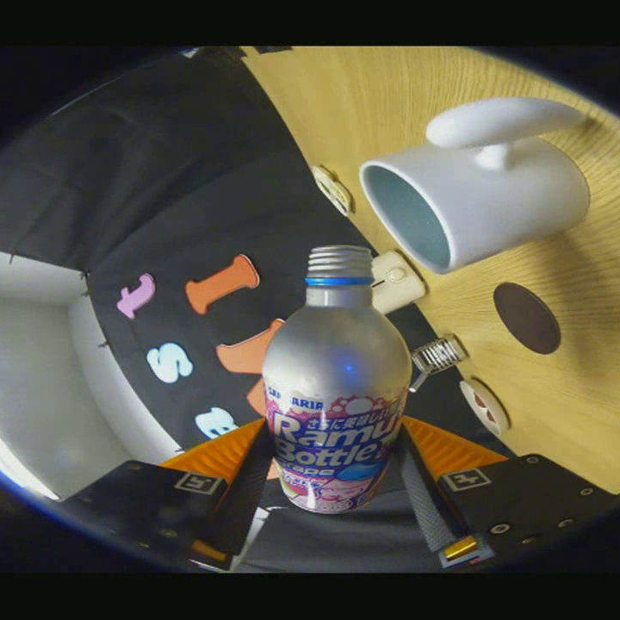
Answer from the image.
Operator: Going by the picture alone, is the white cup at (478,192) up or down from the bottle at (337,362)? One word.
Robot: Up
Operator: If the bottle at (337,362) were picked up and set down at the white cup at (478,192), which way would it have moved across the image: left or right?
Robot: Right
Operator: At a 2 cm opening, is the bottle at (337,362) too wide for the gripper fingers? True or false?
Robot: True
